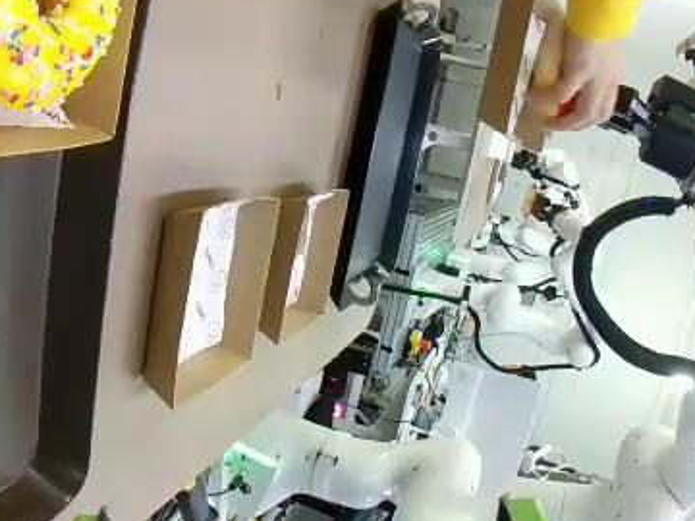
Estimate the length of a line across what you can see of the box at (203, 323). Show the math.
Physical size ≈ 14.7 cm
Edge pixels: (191, 397), (223, 203)
Size in the image = √((223 − 191)² + (397 − 203)²) = 197 px
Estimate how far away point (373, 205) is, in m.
0.933
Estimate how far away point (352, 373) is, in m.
2.758
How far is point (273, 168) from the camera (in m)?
0.600
